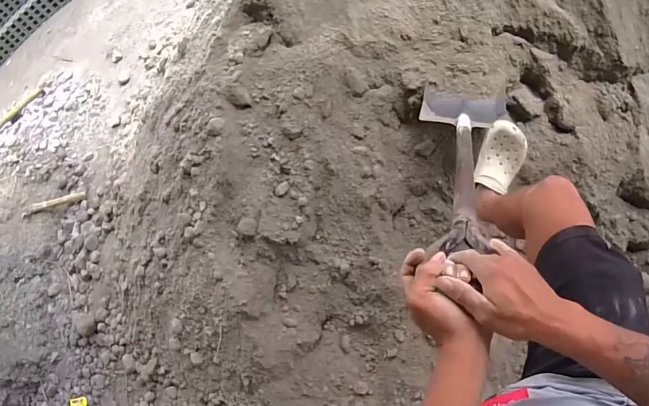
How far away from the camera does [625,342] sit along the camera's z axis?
0.946 feet

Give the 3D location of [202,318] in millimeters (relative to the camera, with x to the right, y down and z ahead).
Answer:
(-410, 360, 1275)

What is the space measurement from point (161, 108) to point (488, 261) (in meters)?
1.382

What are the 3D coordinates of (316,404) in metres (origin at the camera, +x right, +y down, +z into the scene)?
(-0.041, 0.680, 1.282)

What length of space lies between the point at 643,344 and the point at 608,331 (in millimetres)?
39

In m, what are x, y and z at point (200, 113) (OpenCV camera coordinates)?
(-0.383, -0.285, 1.212)

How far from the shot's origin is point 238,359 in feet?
4.089

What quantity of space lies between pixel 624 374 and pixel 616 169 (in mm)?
1039

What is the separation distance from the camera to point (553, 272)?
46.5cm

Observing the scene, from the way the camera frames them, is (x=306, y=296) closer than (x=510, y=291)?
No

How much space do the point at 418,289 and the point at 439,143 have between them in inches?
35.72

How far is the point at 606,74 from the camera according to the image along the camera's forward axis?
1006 millimetres

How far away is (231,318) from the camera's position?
3.984 feet

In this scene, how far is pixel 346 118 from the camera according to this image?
1196mm

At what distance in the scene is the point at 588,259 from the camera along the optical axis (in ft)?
1.438

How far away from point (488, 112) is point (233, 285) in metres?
0.886

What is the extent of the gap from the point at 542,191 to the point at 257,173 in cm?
86.6

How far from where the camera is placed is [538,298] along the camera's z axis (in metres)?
0.349

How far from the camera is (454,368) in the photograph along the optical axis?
1.178ft
